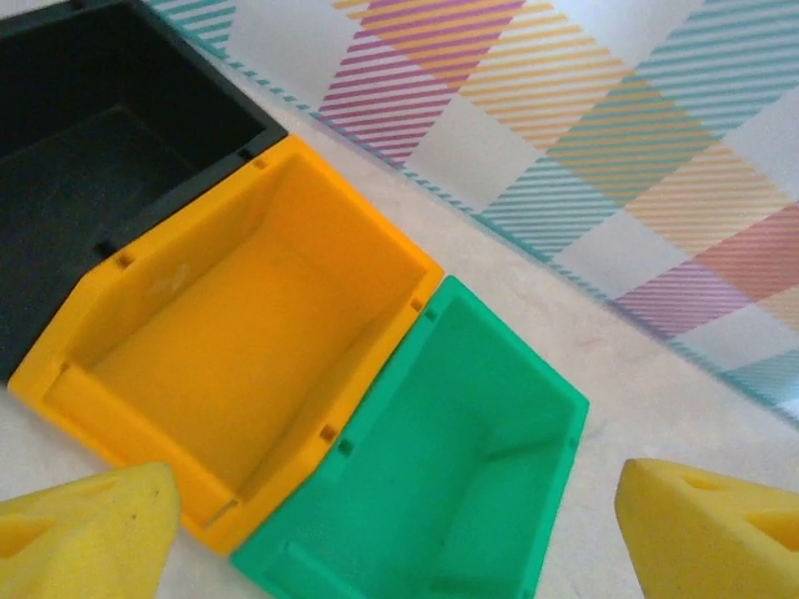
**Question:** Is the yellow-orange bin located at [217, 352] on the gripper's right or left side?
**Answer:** left

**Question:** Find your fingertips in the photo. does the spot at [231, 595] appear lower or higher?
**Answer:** lower

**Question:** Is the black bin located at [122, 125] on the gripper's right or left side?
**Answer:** left

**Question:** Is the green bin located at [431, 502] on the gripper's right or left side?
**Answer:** right

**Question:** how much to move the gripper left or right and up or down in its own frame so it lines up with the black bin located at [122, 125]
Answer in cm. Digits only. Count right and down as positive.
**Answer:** -17.6, -3.7

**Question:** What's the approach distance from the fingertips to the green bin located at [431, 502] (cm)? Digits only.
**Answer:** 15.2

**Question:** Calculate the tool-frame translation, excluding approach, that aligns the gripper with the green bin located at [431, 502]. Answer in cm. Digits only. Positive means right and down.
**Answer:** 2.4, 17.6

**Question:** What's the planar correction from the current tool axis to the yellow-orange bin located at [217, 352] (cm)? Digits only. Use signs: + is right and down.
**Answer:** -10.1, 7.9

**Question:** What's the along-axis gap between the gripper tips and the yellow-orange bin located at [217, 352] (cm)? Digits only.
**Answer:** 17.4

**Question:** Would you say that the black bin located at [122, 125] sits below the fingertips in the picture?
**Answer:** no

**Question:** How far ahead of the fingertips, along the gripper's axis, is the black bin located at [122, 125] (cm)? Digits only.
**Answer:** 26.7

